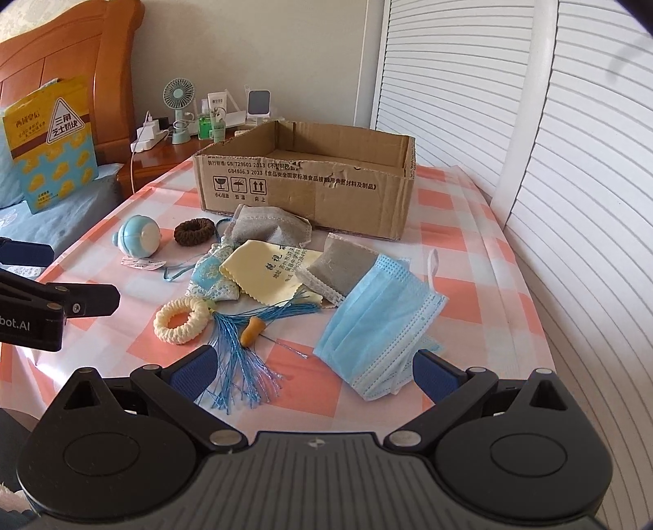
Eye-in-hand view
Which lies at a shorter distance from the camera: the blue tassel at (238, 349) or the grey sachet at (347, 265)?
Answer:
The blue tassel
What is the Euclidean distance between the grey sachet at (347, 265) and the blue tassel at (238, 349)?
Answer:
120 mm
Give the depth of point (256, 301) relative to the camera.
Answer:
254 mm
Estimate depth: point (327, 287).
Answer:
248 mm
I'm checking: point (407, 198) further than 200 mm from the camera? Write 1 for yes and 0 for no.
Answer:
1
